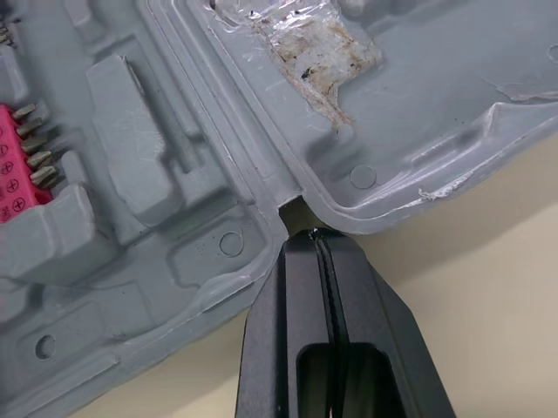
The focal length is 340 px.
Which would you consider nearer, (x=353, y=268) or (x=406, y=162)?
(x=353, y=268)

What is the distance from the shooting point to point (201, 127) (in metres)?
0.11

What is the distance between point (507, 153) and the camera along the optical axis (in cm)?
9.2

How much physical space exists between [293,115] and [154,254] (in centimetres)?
6.5

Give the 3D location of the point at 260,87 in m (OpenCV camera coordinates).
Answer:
(-0.006, -0.039, 0.107)

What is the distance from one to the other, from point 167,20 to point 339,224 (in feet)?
0.31

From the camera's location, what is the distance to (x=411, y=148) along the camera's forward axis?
0.346 feet

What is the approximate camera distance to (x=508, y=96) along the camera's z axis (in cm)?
10.4

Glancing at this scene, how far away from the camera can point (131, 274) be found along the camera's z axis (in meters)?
0.11

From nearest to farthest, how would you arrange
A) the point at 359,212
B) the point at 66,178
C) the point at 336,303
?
the point at 336,303, the point at 359,212, the point at 66,178

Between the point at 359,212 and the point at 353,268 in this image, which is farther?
the point at 359,212

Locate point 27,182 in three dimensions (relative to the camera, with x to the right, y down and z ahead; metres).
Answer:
(-0.087, -0.010, 0.117)

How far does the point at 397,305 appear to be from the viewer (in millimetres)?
67

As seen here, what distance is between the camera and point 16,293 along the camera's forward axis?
0.365 feet

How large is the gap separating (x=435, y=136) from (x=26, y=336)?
0.15 m

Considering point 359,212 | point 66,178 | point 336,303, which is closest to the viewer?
point 336,303

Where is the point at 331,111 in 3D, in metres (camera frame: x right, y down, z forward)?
(0.016, -0.031, 0.107)

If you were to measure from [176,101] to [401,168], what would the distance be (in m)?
0.08

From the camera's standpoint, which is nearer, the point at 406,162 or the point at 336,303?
the point at 336,303

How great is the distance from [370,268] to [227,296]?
41 millimetres

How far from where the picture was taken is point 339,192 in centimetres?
10.2

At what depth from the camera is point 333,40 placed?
11.5 cm
